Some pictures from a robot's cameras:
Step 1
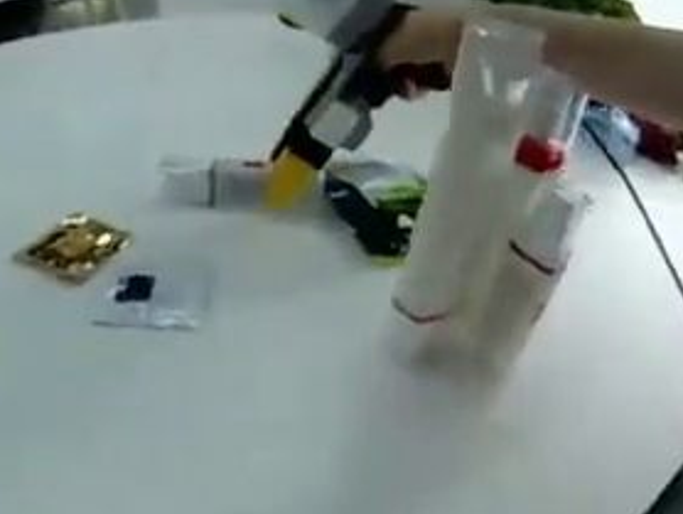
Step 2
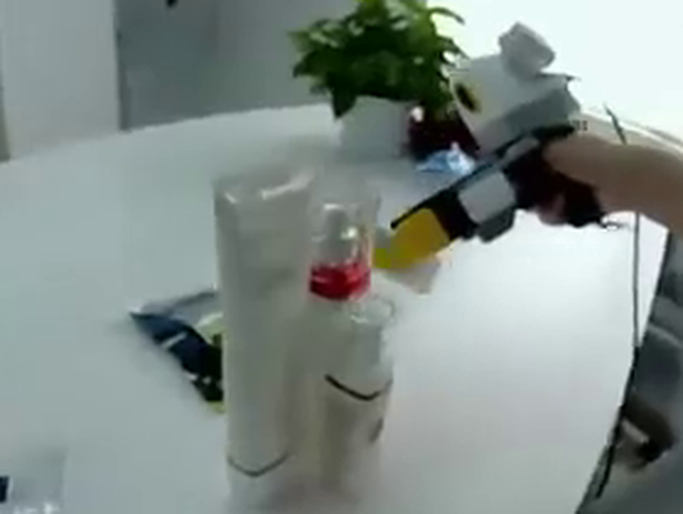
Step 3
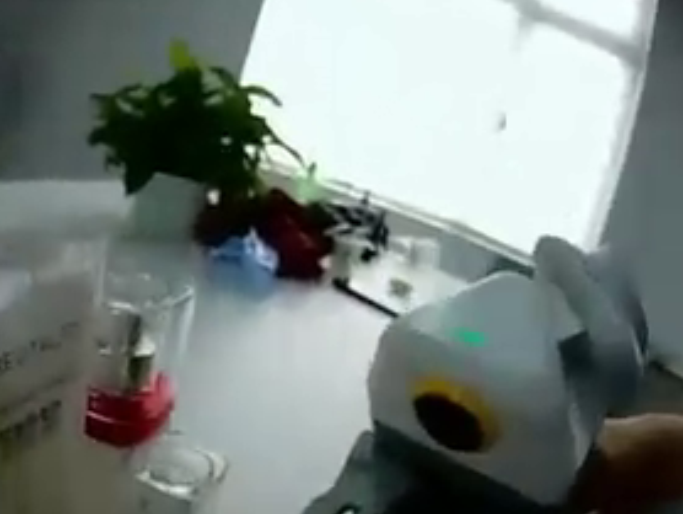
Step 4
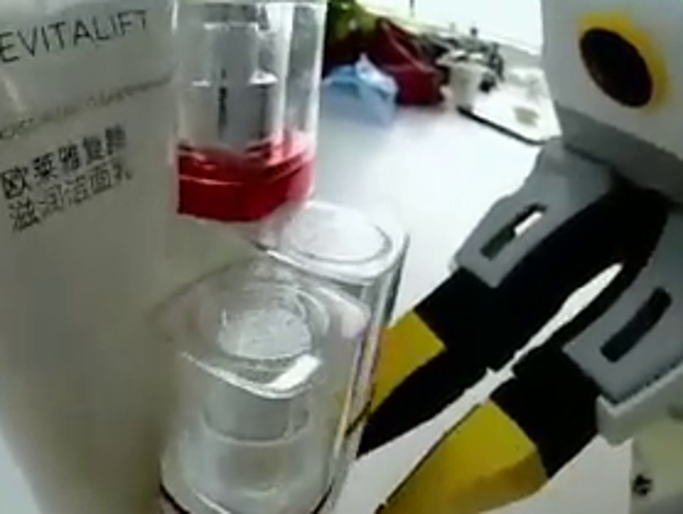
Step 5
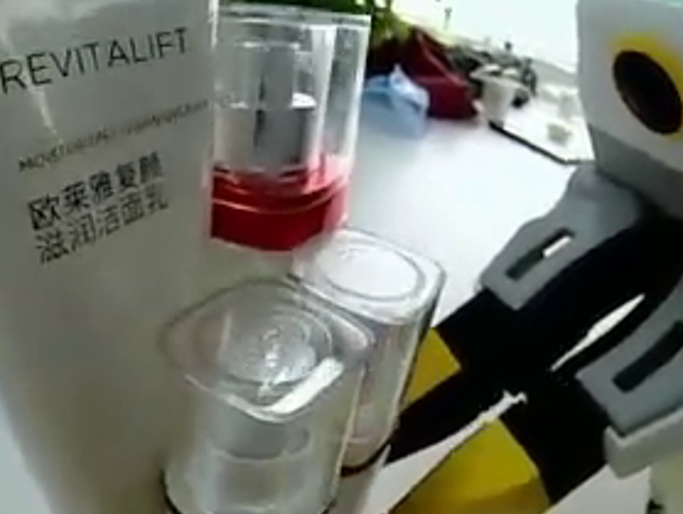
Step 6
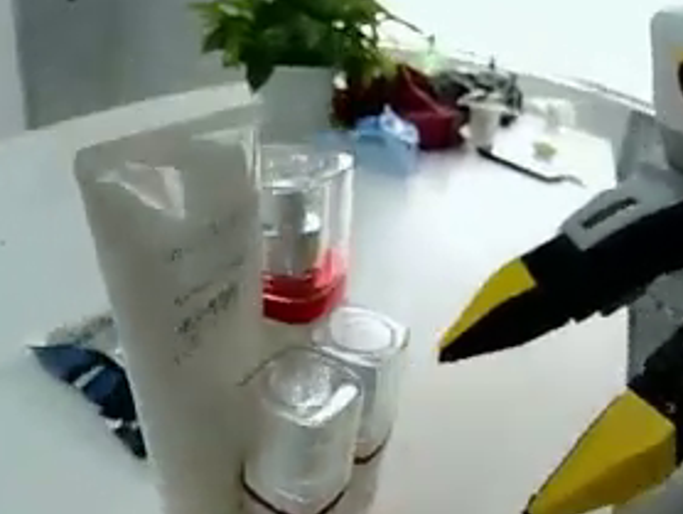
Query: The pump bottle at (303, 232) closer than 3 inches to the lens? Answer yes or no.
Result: No
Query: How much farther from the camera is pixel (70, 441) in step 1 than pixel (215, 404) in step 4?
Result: 5.2 inches
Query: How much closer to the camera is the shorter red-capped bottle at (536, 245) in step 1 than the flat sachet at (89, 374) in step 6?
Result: 1.9 inches
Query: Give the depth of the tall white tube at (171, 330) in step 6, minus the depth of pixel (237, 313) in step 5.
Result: 1.2 inches
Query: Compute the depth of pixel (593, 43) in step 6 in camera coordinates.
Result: 73.8 inches
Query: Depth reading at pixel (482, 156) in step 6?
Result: 37.1 inches
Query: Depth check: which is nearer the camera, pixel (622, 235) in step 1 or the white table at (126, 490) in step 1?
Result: The white table at (126, 490) in step 1
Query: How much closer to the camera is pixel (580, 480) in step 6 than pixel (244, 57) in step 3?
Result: 87.1 inches
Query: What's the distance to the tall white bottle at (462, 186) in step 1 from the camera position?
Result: 9.0 inches
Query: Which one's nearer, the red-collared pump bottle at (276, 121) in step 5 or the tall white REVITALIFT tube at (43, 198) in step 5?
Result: The tall white REVITALIFT tube
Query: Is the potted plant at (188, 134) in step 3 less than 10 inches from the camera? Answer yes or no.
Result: No
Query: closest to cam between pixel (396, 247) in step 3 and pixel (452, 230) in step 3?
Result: Pixel (396, 247) in step 3
